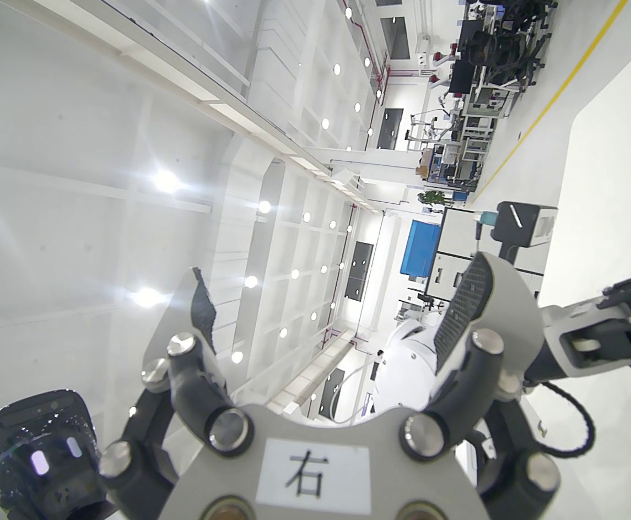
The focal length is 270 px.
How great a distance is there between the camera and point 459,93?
4.036 metres

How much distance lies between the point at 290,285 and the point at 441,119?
5016mm

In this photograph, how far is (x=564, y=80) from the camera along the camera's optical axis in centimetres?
227.5

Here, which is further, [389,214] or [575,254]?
[389,214]

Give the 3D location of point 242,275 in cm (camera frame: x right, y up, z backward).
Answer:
(-116.9, -24.1, -429.9)

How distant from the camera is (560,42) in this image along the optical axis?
7.984 ft

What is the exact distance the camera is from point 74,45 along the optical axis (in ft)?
6.727

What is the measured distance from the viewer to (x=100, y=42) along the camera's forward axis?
2.083 metres

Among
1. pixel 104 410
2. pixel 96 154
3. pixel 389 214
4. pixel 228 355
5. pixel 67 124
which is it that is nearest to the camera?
pixel 67 124

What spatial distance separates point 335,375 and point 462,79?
655.2 cm

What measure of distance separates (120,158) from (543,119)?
4.692 m

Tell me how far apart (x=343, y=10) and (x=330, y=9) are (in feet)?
1.349

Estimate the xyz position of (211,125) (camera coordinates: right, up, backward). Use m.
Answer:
(-1.405, 1.835, -3.473)

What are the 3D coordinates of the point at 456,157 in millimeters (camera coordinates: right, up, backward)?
(3132, 2274, -5646)

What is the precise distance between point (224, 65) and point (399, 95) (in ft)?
15.218

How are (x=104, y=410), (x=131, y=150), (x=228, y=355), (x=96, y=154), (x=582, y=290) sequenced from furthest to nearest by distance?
(x=228, y=355), (x=104, y=410), (x=131, y=150), (x=96, y=154), (x=582, y=290)

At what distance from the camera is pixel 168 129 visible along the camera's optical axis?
3016mm

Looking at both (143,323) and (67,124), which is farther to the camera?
(143,323)

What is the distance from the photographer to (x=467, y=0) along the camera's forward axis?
300.5cm

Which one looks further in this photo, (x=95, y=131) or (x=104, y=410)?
(x=104, y=410)

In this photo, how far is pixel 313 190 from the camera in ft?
18.477

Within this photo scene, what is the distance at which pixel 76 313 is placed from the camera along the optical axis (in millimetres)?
2660

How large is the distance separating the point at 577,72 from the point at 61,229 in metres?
4.940
